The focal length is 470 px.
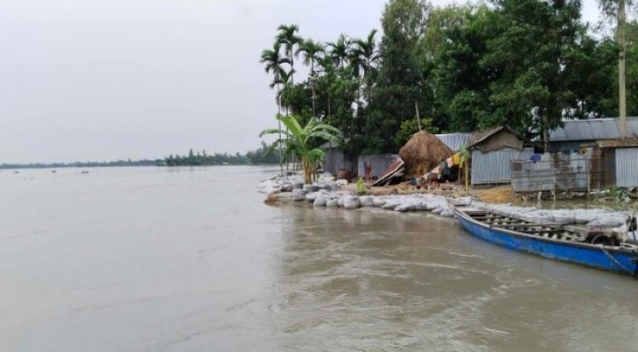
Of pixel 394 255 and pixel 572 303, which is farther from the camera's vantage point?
pixel 394 255

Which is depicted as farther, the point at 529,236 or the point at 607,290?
the point at 529,236

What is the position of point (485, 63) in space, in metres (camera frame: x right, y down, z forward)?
(7.45, -5.05, 21.25)

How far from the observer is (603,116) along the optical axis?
27.8 metres

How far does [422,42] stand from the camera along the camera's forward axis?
107 ft

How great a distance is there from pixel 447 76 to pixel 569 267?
1757cm

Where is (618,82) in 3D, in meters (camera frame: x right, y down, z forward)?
(14.57, -4.58, 23.12)

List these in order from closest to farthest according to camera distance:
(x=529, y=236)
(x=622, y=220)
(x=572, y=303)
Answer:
(x=572, y=303)
(x=529, y=236)
(x=622, y=220)

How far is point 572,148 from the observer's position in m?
24.6

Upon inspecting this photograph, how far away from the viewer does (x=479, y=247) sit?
11.1 meters

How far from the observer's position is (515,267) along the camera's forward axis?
9.23 metres

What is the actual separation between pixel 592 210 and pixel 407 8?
2361 centimetres

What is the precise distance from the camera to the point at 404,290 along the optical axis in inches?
317

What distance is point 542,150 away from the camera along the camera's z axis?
71.4 ft

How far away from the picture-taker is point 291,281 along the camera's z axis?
8.78 meters

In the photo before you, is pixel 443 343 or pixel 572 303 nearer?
pixel 443 343

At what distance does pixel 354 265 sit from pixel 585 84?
15.5 m

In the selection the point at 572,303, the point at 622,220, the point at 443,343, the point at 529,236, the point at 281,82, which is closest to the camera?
the point at 443,343

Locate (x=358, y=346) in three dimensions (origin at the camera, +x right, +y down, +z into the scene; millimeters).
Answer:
(476, 2052, 5711)

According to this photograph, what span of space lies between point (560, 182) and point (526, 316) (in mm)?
11662

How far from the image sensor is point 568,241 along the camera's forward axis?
343 inches

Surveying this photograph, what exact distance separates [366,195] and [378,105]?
26.3 feet

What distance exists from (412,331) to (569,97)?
1620 cm
